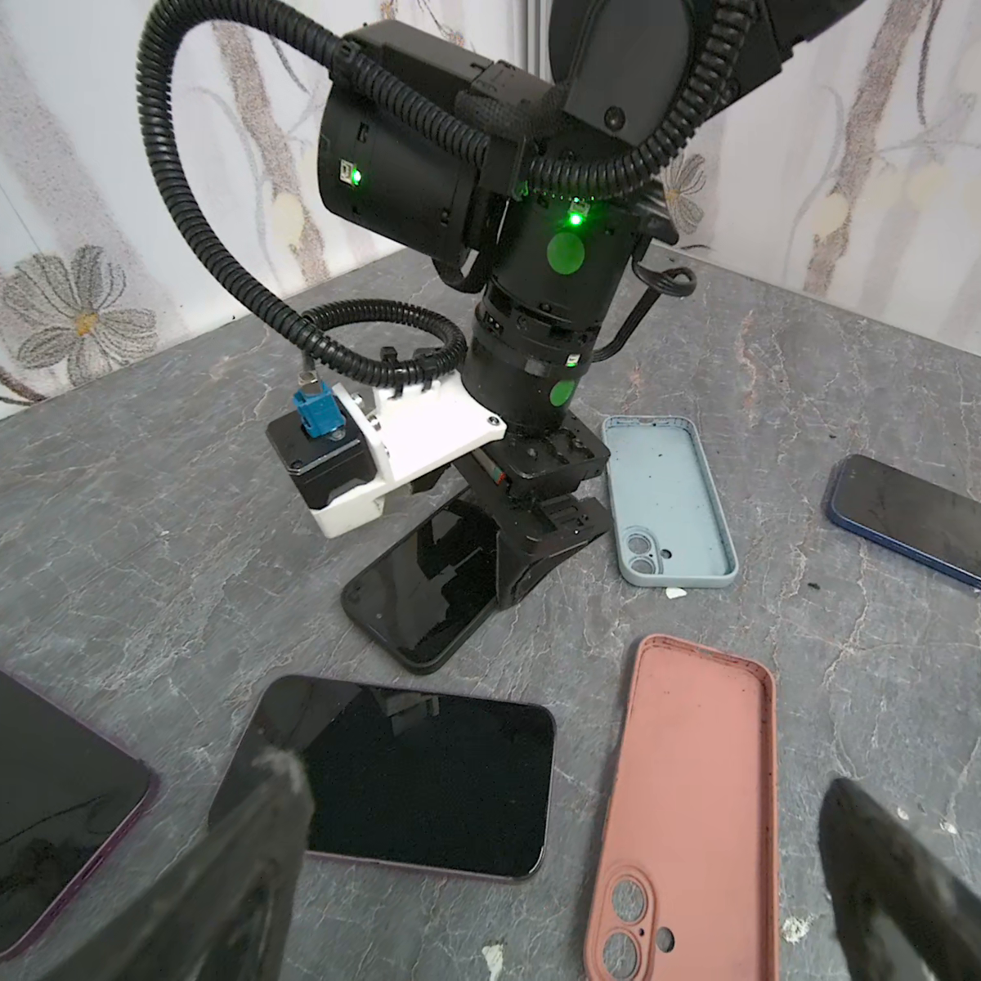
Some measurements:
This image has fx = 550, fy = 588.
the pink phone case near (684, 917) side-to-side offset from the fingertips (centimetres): right: 5.1
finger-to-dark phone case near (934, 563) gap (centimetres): 35.3
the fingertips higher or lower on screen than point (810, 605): lower
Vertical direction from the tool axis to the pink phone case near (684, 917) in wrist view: down
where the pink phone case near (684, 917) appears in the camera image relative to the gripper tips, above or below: below
